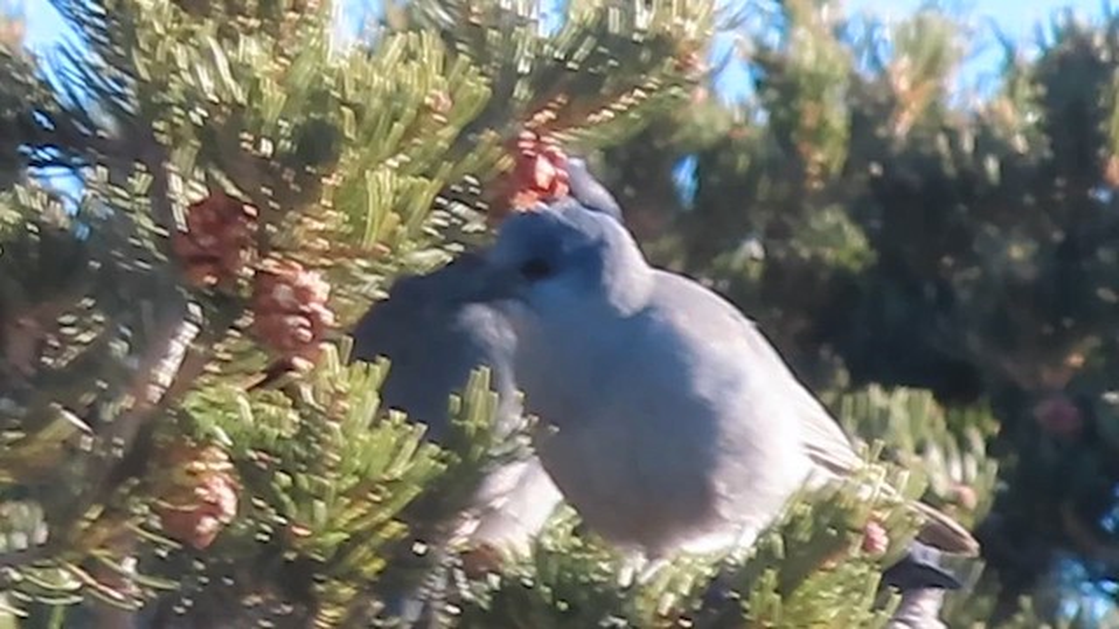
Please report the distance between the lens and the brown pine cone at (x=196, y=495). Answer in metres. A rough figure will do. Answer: That's 1.46 metres.
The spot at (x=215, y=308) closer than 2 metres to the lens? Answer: Yes.
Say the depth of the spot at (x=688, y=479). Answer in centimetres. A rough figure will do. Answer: The camera is 208 centimetres from the spot at (x=688, y=479).
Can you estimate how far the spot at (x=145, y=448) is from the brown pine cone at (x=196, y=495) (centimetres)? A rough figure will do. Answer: Best guess: 3 centimetres.
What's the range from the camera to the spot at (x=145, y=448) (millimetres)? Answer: Around 1440 millimetres.
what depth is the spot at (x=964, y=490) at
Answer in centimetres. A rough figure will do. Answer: Close to 214 centimetres.
